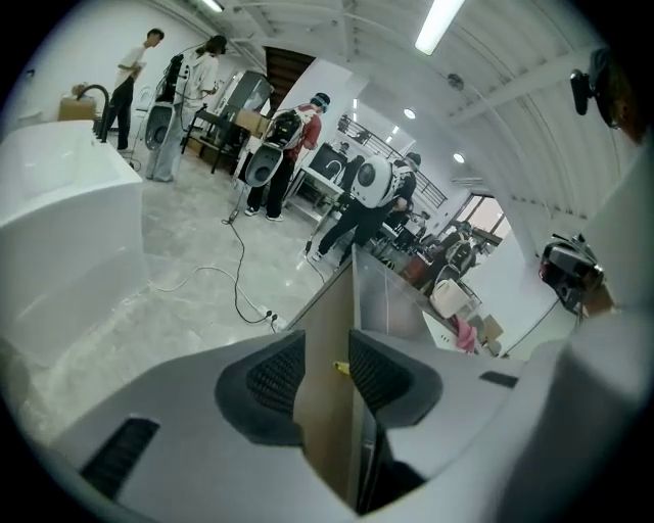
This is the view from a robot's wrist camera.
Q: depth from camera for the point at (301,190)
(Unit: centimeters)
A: That's 254.1 centimeters.
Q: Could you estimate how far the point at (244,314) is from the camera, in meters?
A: Estimated at 0.857 meters.
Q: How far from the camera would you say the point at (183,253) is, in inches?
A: Its depth is about 33.0 inches.
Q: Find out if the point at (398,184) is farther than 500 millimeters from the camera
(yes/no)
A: yes
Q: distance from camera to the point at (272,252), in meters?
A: 1.457 meters, roughly.
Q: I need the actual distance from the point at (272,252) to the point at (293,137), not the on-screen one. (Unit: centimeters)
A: Close to 115.3 centimeters.
